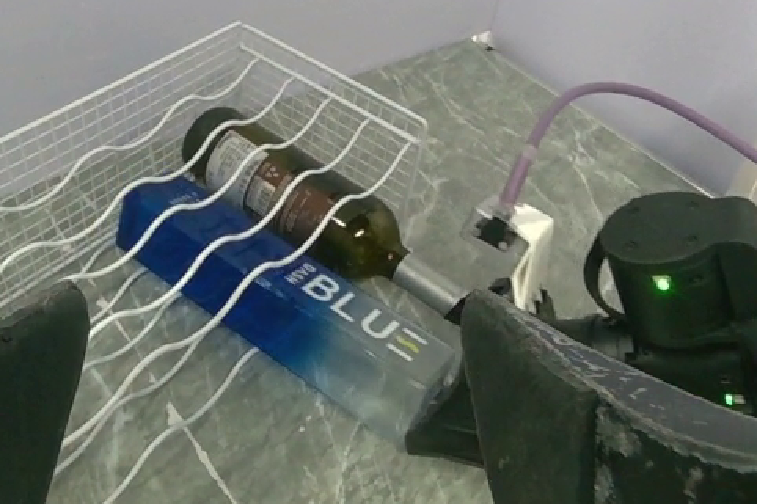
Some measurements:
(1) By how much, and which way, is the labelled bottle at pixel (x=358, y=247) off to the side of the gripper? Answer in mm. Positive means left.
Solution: -51
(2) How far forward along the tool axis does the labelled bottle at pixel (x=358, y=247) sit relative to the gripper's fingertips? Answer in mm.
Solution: 247
